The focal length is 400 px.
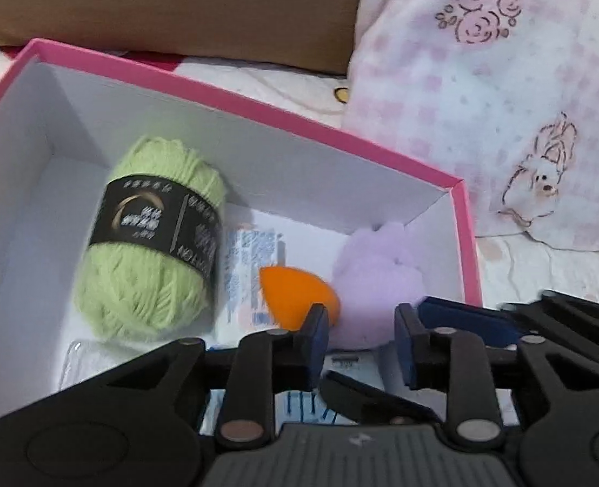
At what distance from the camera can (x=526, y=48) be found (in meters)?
0.274

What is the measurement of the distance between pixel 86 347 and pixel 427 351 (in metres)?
0.204

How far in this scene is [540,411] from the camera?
0.065 metres

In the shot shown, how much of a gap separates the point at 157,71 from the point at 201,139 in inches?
2.09

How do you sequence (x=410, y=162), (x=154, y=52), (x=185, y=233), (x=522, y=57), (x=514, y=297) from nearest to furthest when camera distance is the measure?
(x=185, y=233)
(x=410, y=162)
(x=522, y=57)
(x=154, y=52)
(x=514, y=297)

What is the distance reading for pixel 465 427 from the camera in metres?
0.059

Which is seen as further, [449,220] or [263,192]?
[263,192]

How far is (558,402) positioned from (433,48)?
0.951 feet

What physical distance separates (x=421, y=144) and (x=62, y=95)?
0.259 meters

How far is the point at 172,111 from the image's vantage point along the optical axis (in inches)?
8.44

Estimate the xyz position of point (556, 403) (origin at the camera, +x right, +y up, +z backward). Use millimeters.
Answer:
(46, -31, -59)

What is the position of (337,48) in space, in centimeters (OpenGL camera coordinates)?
(3.0, 17.5, -33.5)

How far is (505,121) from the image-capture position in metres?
0.308

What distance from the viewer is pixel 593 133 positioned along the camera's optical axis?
0.341 m

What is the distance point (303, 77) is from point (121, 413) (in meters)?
0.361

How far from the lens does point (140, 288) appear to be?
188mm

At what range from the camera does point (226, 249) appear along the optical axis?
0.263m

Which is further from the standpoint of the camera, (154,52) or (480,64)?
(154,52)

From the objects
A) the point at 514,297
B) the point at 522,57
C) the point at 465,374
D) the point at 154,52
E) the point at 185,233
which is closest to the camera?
the point at 465,374

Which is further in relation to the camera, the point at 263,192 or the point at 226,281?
the point at 263,192

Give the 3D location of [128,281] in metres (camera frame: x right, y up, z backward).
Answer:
(-0.084, -0.019, -0.186)

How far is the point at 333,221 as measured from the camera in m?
0.311

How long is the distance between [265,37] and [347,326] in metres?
0.245
